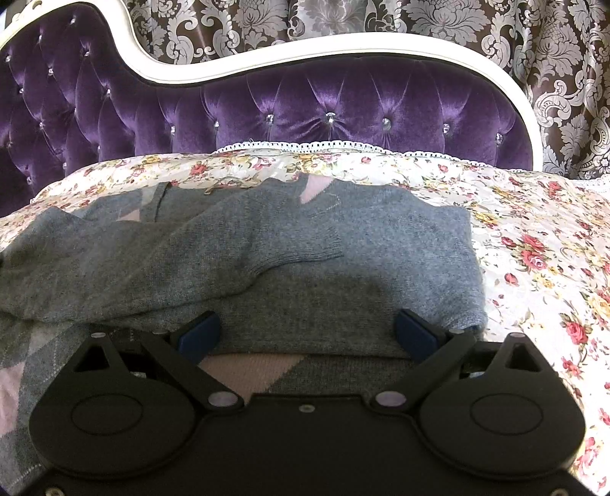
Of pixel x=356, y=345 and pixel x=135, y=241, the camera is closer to pixel x=356, y=345.
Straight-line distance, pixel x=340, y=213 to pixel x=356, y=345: 12.1 cm.
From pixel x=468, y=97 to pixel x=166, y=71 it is 53.7 cm.
